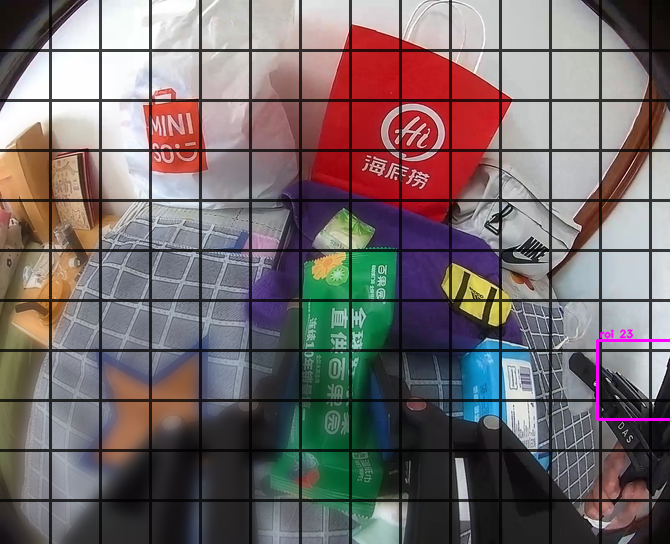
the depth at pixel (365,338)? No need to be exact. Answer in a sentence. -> Looking through the camera, pixel (365,338) is about 10 centimetres away.
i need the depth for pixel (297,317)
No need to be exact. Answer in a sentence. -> The depth of pixel (297,317) is 20 centimetres.
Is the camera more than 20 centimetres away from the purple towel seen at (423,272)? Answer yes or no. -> Yes
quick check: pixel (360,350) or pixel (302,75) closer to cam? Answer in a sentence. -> Pixel (360,350) and pixel (302,75) differ in depth, and the closer of them is pixel (360,350).
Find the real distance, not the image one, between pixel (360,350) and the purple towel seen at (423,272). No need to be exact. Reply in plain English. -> Straight-line distance, pixel (360,350) to the purple towel seen at (423,272): 28 centimetres.
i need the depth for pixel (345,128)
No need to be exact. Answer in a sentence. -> Pixel (345,128) is at a depth of 28 centimetres.
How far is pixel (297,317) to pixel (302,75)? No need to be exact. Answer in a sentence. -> The straight-line distance between pixel (297,317) and pixel (302,75) is 36 centimetres.
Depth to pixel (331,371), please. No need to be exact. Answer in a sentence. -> Pixel (331,371) sits 10 centimetres from the camera.
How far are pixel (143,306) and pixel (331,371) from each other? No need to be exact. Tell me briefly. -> Straight-line distance, pixel (143,306) to pixel (331,371): 24 centimetres.
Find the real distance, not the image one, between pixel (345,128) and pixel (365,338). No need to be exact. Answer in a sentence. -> The actual distance between pixel (345,128) and pixel (365,338) is close to 29 centimetres.
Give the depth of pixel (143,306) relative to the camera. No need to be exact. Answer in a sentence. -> In this image, the depth of pixel (143,306) is roughly 22 centimetres.
